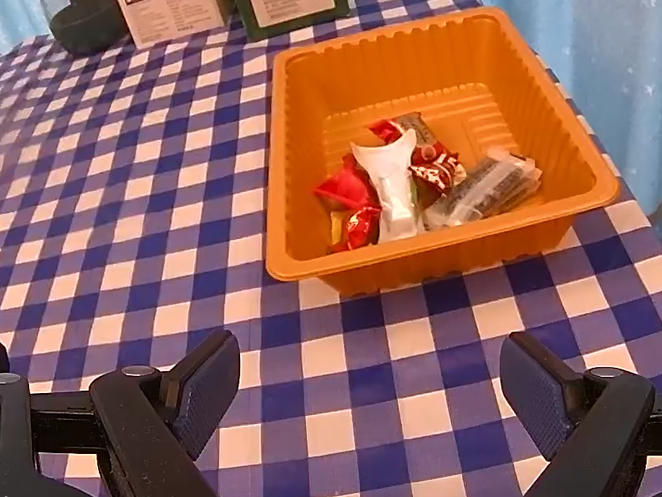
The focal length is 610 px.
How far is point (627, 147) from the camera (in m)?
1.135
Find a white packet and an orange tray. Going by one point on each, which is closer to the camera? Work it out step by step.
White packet: pixel (382, 161), depth ≈ 44.5 cm
Orange tray: pixel (463, 69), depth ≈ 55.4 cm
Comparison: 44.5 < 55.4
Answer: white packet
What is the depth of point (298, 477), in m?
0.319
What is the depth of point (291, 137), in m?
0.459
